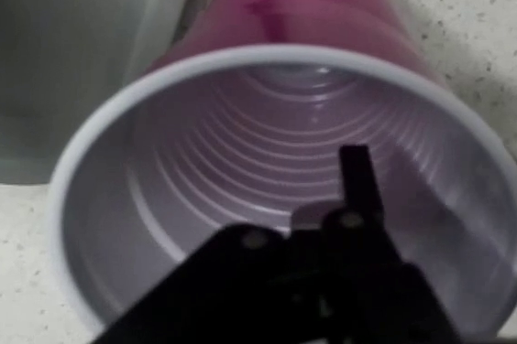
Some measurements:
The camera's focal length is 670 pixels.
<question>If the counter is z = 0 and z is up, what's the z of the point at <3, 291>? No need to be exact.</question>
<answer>0cm</answer>
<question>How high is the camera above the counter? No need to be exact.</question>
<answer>21cm</answer>
